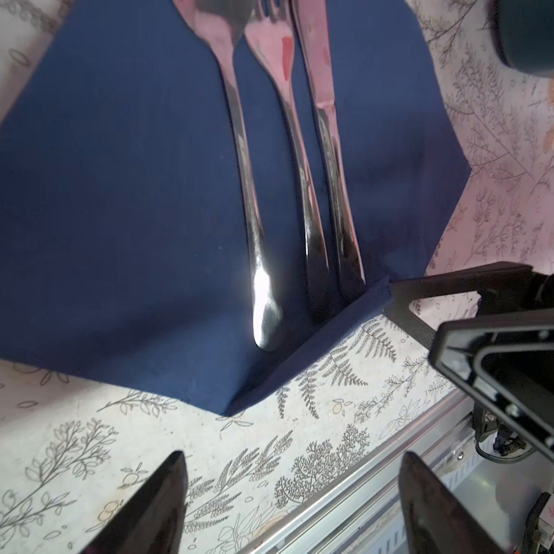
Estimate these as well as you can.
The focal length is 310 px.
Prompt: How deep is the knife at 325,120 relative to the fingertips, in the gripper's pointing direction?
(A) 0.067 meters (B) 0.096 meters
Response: B

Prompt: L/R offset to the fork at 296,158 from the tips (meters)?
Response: Right 0.003 meters

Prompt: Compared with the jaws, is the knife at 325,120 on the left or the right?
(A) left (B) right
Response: B

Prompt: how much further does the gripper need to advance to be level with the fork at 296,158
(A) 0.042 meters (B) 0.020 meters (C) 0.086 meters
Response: C

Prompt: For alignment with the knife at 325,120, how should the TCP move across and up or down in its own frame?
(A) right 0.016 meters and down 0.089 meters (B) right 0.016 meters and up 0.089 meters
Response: B

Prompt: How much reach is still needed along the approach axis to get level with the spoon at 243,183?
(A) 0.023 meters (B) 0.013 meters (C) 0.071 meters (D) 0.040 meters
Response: C

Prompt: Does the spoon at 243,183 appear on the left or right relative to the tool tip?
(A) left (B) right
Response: A

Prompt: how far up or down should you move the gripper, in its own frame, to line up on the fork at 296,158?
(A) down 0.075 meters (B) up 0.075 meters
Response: B

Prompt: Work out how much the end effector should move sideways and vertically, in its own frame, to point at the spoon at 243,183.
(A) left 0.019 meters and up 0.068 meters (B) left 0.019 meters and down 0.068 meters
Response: A

